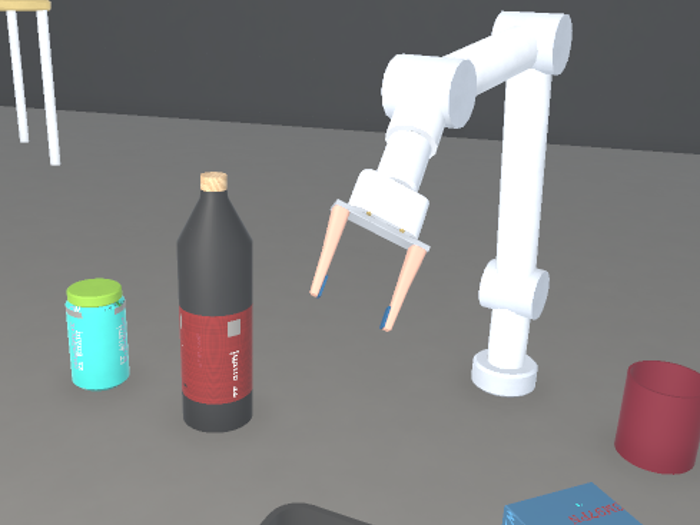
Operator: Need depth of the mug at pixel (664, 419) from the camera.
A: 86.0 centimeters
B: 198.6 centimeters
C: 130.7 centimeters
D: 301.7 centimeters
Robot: A
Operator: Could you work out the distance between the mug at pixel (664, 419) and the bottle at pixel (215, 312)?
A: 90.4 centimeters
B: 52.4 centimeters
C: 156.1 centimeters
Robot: B
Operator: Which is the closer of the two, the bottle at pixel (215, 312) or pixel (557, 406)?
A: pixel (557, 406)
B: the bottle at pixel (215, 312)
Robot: B
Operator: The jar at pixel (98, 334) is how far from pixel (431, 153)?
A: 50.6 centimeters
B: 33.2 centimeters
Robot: A
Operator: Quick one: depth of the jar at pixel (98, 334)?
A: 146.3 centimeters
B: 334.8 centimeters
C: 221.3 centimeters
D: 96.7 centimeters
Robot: D
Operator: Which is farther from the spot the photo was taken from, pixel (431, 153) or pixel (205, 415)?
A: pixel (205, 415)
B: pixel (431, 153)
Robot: A
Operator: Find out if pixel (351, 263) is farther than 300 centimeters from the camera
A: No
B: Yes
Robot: A
